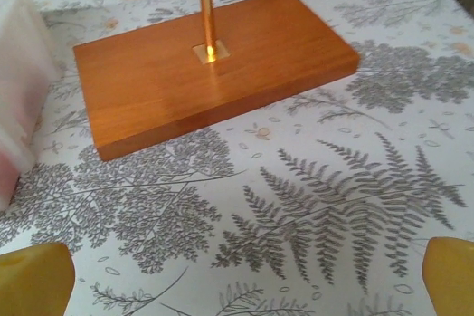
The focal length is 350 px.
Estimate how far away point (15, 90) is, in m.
0.231
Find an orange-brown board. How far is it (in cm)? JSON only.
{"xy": [149, 91], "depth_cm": 26.3}
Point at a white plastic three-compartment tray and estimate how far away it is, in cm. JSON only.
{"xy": [3, 46], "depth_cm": 21.4}
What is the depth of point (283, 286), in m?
0.189
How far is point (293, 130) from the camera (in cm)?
25.8
